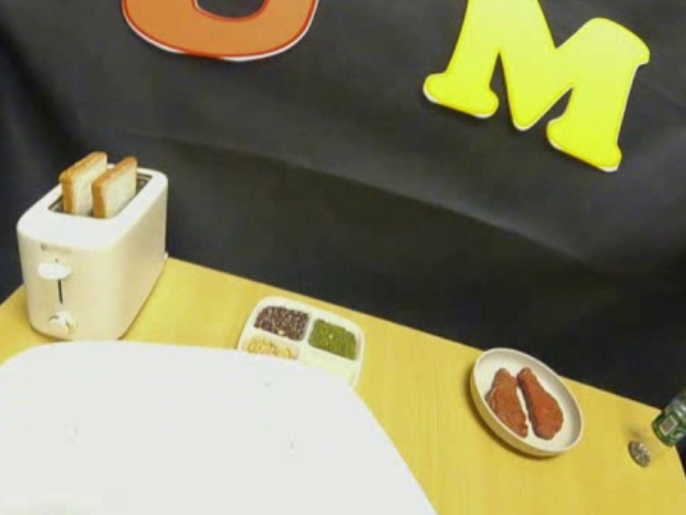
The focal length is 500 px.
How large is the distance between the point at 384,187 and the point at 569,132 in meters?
0.315

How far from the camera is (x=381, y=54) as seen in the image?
62.5 centimetres

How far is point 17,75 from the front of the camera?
57.2cm

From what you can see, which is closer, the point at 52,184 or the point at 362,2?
the point at 362,2

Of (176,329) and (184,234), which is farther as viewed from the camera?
(184,234)

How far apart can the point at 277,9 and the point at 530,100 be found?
1.235 ft

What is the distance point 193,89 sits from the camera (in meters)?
0.625

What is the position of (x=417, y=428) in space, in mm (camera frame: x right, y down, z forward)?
(93, 215, 524)

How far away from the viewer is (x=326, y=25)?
1.970 feet

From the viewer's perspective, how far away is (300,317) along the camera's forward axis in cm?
63.3

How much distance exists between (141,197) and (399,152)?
370 millimetres

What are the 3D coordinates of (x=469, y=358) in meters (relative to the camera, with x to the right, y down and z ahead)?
(0.191, 0.158, 0.687)

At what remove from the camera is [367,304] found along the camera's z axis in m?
0.811

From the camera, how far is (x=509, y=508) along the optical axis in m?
0.447

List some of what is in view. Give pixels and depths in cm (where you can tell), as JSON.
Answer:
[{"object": "lowered lid", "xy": [164, 442]}, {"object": "compartment dish", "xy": [301, 335], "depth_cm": 60.0}, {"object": "toaster", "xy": [90, 251], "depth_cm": 40.9}]

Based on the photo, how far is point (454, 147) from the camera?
0.694 meters

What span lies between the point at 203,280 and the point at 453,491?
44.7 cm
